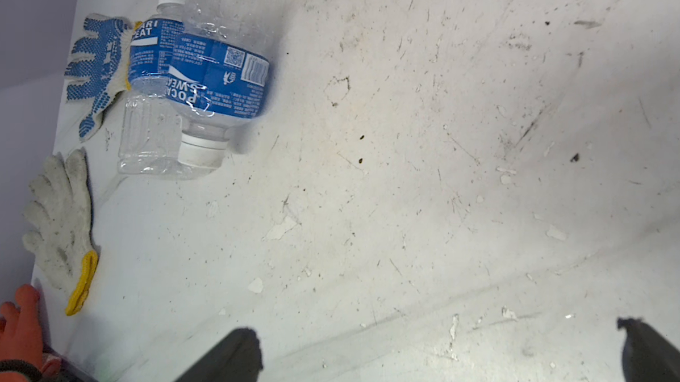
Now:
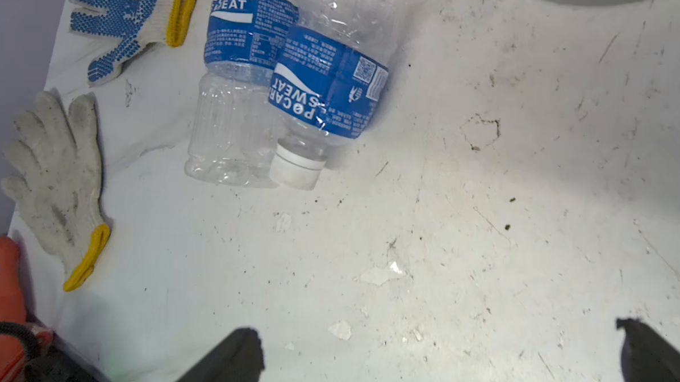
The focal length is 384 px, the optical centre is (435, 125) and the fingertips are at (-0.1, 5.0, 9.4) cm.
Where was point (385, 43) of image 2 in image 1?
[255, 36]
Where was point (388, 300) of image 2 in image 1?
[286, 249]
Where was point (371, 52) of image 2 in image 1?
[240, 43]
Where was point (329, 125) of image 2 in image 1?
[212, 106]
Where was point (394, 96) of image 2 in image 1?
[279, 81]
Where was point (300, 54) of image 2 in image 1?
[180, 53]
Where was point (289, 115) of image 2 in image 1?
[181, 104]
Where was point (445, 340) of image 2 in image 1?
[326, 270]
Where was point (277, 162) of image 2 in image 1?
[183, 146]
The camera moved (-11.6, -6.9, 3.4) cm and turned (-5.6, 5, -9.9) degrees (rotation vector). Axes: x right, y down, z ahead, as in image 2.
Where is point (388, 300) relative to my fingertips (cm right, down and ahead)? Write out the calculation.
In image 1: (286, 249)
Lens distortion: small
Without the rotation = (286, 249) rotated by (5.6, -5, 9.9) degrees = (234, 182)
Parallax in x = 234 - 388 = -154 px
Pixels from centre = 234 - 435 = -201 px
Depth = (focal length * move right - pixels from centre * move ahead) / parallax = (384 * (-11.6) - (-201) * 3.4) / (-154) = (-4454.4 - (-683.4)) / (-154) = -3771 / (-154) = 24.5 cm
Right of the camera ~ -3.0 cm
Down from the camera ~ 10.5 cm
From the fingertips = (right, down, depth) - fingertips = (-3.0, 10.5, 24.5) - (-0.1, 5.0, 9.4) = (-2.9, 5.5, 15.1) cm
Between the fingers? no
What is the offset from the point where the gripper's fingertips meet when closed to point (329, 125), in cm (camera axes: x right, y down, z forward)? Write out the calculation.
In image 1: (212, 106)
Lens distortion: small
Without the rotation = (212, 106) rotated by (5.6, -5, 9.9) degrees = (172, 22)
Parallax in x = 172 - 329 = -157 px
Pixels from centre = 172 - 435 = -263 px
Depth = (focal length * move right - pixels from centre * move ahead) / parallax = (384 * (-11.6) - (-263) * 3.4) / (-157) = (-4454.4 - (-894.2)) / (-157) = -3560.2 / (-157) = 22.7 cm
Right of the camera = (x - centre x) * depth / focal length = (329 - 435) * 22.7 / 384 = -6.3 cm
Down from the camera = (y - centre y) * depth / focal length = (125 - 125) * 22.7 / 384 = 0.0 cm
From the fingertips = (right, down, depth) - fingertips = (-6.3, 0.0, 22.7) - (-0.1, 5.0, 9.4) = (-6.2, -5.0, 13.3) cm
Between the fingers? no
